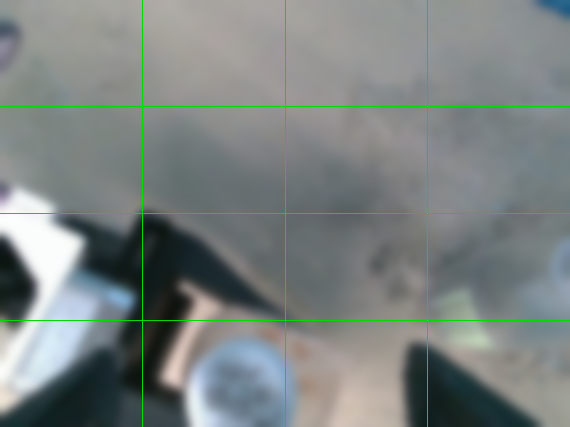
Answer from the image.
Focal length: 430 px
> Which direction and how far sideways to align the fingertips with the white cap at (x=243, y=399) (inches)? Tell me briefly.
Roughly 0.2 inches left.
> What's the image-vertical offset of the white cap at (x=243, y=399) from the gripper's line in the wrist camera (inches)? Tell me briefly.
0.7 inches down.
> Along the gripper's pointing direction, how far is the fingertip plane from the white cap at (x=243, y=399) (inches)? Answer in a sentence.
The white cap at (x=243, y=399) is 0.3 inches ahead.
